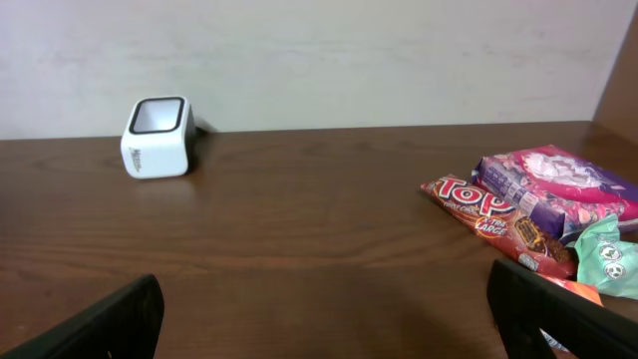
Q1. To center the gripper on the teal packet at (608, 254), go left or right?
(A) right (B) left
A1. A

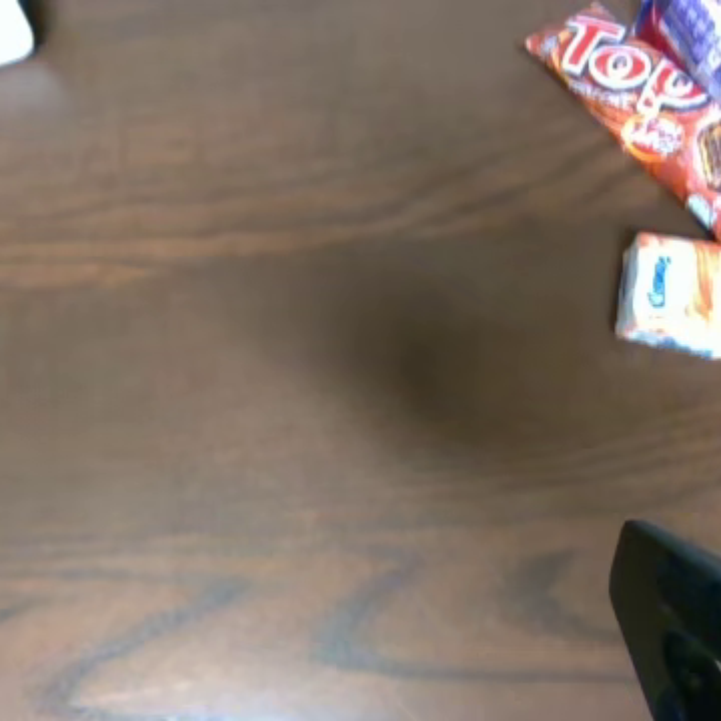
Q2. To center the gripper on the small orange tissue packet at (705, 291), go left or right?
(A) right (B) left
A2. A

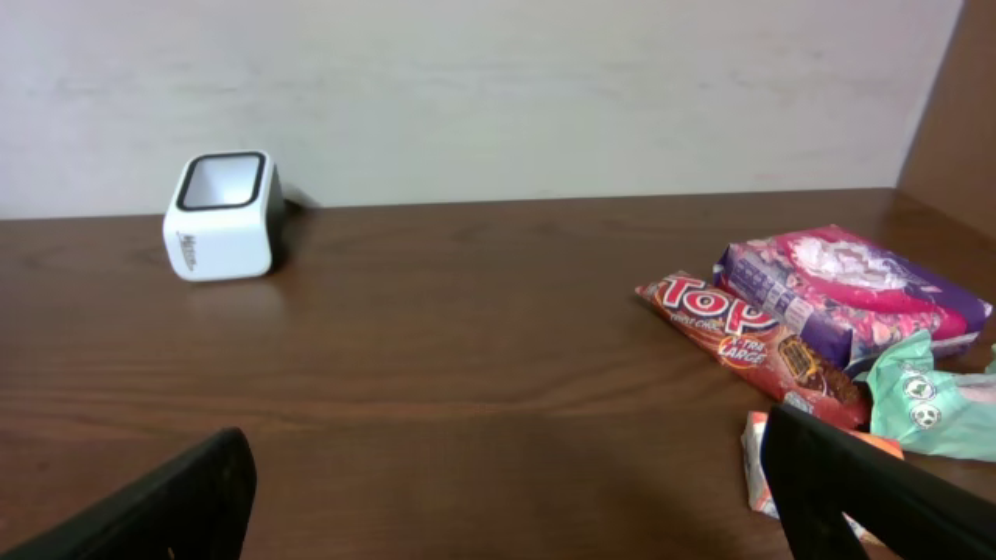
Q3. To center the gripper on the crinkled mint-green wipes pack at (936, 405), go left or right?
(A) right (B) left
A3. A

